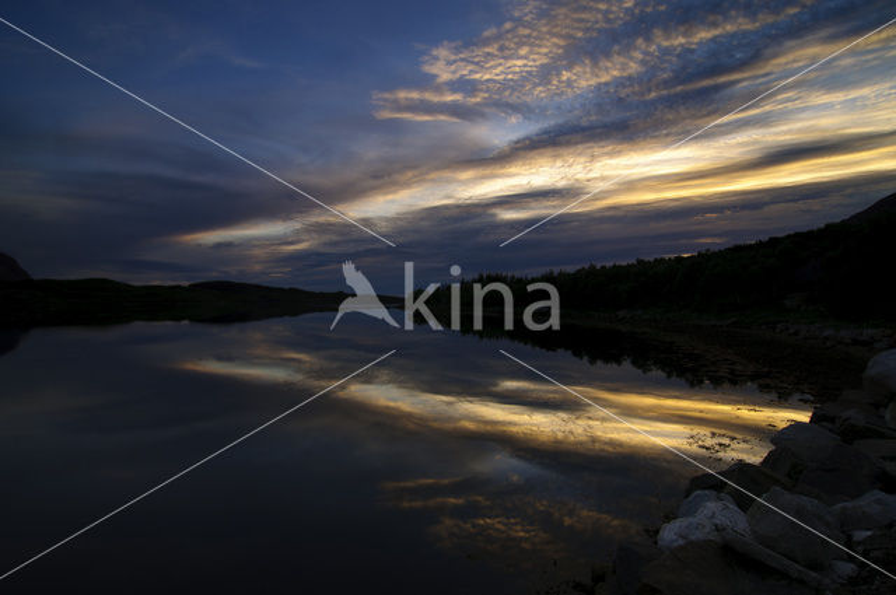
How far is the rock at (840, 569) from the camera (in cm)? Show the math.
Opposite edges: (826, 571), (859, 571)
Physical size: about 30.5 cm
Apparent size = 859 - 826 = 33 px
Focal length: about 480 px
Depth = focal length * physical size / apparent size = 480 * 30.5 / 33 = 443.6 cm
